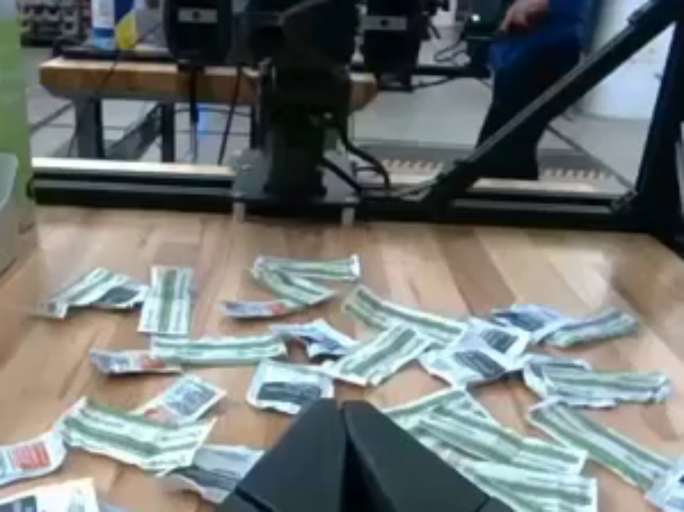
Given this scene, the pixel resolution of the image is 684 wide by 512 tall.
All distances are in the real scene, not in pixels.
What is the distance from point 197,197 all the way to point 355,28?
0.891 ft

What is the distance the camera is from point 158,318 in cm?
51.5

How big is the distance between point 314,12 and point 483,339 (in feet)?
0.823

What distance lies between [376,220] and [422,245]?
79 mm

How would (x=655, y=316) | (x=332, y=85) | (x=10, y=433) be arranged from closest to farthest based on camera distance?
1. (x=10, y=433)
2. (x=655, y=316)
3. (x=332, y=85)

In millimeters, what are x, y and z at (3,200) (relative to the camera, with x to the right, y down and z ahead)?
(-281, -47, 597)

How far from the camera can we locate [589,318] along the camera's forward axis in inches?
22.30

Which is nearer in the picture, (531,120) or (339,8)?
(339,8)

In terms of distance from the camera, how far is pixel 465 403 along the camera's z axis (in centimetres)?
43.8

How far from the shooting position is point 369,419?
0.098 metres

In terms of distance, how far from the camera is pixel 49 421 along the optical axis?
0.389 m

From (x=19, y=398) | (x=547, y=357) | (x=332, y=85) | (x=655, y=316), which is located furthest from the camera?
(x=332, y=85)

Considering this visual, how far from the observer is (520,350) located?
0.507 meters

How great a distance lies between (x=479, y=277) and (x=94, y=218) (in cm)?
36.7

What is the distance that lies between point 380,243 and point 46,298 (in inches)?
11.99

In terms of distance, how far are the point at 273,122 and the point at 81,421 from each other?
1.329ft

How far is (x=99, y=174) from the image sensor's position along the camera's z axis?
78.3cm

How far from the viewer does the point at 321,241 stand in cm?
69.2

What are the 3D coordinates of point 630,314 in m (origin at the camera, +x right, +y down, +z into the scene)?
(0.221, 0.046, 0.591)

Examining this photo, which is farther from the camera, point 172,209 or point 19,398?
point 172,209

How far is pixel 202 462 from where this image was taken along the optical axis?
1.197 ft

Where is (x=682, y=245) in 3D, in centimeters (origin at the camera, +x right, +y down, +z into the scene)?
(32.7, -0.8, 74.7)

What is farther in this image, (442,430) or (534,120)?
(534,120)
